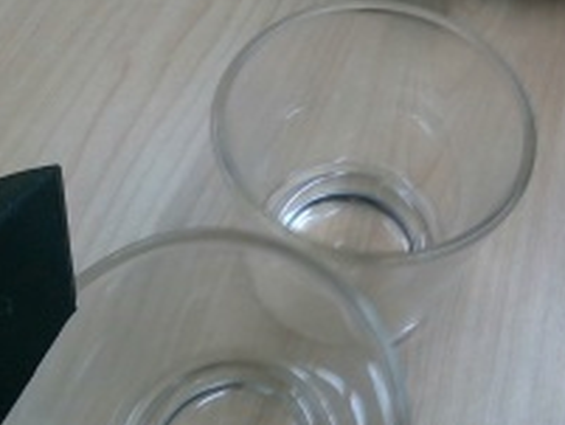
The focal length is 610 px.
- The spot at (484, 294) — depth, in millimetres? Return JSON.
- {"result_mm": 206}
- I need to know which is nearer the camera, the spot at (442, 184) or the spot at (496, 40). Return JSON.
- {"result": "spot at (442, 184)"}
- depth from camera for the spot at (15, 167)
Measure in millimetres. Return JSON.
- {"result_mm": 232}
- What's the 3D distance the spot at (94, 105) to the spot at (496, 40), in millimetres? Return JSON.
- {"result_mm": 172}
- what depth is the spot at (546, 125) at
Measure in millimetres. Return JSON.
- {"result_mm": 238}
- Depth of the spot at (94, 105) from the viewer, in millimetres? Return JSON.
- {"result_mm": 245}
